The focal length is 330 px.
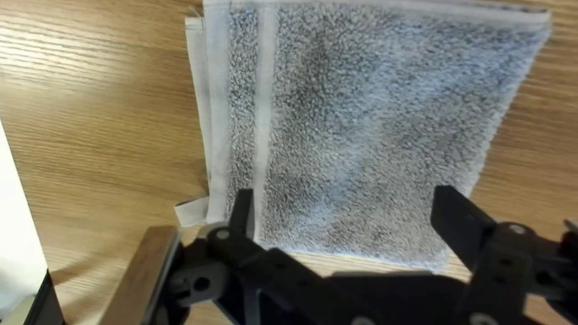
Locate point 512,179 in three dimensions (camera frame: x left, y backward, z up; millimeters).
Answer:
(-147, -219, -10)

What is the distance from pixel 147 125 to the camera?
0.240 metres

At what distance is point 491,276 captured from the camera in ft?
0.283

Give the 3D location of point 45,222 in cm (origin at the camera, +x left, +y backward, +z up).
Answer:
(22.4, -30.4, -5.4)

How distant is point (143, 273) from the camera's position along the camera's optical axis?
3.67 inches

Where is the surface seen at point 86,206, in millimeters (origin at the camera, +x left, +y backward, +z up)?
(175, -286, -37)

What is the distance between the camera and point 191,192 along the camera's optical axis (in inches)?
10.21

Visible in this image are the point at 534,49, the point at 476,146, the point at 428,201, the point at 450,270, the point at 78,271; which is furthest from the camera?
the point at 78,271

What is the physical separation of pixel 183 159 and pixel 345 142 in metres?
0.120

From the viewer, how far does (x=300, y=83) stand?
0.655ft

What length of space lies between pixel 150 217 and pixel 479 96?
25.7 centimetres

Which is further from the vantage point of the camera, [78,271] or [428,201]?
[78,271]

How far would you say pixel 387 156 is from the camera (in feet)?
0.720

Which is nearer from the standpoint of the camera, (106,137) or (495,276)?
(495,276)

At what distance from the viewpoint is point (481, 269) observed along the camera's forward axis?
89mm

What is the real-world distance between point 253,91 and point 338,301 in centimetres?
15.6

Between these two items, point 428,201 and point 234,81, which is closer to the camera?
point 234,81

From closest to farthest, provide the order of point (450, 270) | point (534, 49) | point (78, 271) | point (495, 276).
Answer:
1. point (495, 276)
2. point (534, 49)
3. point (450, 270)
4. point (78, 271)

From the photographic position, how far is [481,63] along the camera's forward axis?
0.182 metres

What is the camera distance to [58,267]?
330mm

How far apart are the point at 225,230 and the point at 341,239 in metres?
0.154

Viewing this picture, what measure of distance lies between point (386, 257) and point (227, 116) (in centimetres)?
16.2

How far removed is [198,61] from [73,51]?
0.289ft
